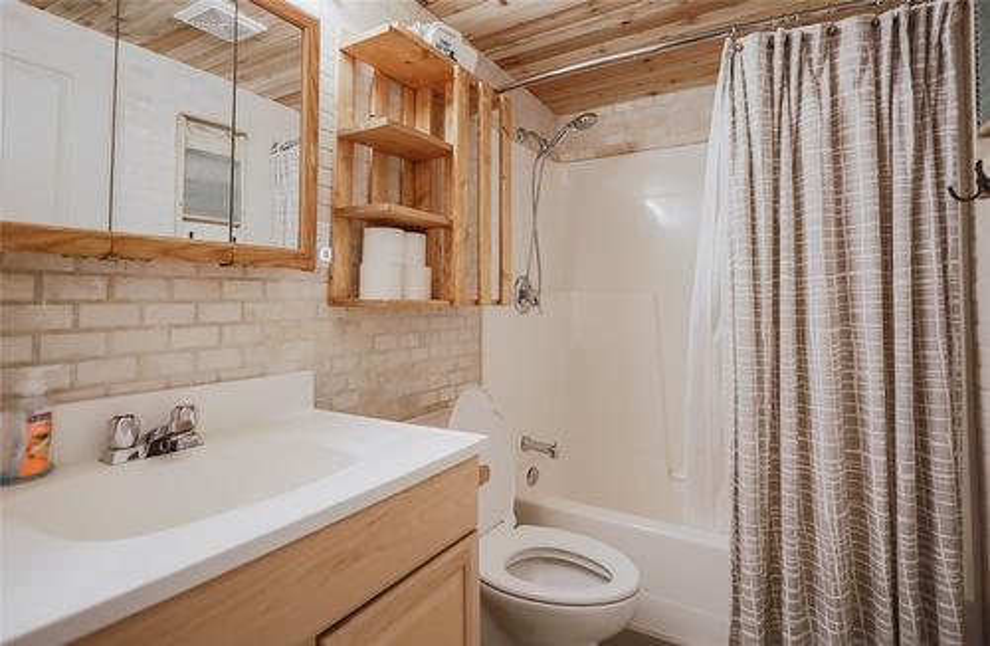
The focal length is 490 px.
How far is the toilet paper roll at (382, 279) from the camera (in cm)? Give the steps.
Opposite edges: (358, 281), (402, 281)
Real size ≈ 12.0 cm
Size in the image = 402 - 358 = 44 px
Depth = focal length × real size / size in the image = 490 × 12.0 / 44 = 133.6 cm
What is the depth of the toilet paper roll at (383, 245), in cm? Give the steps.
Opposite edges: (361, 244), (404, 244)
Real size ≈ 11.9 cm
Size in the image = 404 - 361 = 43 px
Depth = focal length × real size / size in the image = 490 × 11.9 / 43 = 135.6 cm
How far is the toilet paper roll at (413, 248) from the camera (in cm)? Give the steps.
Opposite edges: (415, 232), (415, 264)
Real size ≈ 9.6 cm
Size in the image = 264 - 232 = 32 px
Depth = focal length × real size / size in the image = 490 × 9.6 / 32 = 147.0 cm
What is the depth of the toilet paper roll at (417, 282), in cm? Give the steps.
Opposite edges: (417, 264), (417, 300)
Real size ≈ 10.6 cm
Size in the image = 300 - 264 = 36 px
Depth = focal length × real size / size in the image = 490 × 10.6 / 36 = 144.3 cm
